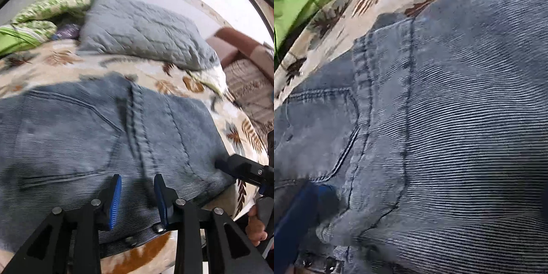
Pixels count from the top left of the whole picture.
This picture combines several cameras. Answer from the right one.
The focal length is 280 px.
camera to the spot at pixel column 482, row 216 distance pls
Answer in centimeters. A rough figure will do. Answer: 12 centimeters.
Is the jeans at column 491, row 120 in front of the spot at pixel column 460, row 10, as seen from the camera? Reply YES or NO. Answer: YES.
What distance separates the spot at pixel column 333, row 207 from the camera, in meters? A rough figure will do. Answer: 0.21 meters.
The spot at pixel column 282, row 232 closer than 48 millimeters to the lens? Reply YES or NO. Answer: NO.
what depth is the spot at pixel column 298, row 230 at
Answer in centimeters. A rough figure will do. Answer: 9 centimeters.
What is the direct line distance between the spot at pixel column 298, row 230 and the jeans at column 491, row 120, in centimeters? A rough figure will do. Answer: 10 centimeters.
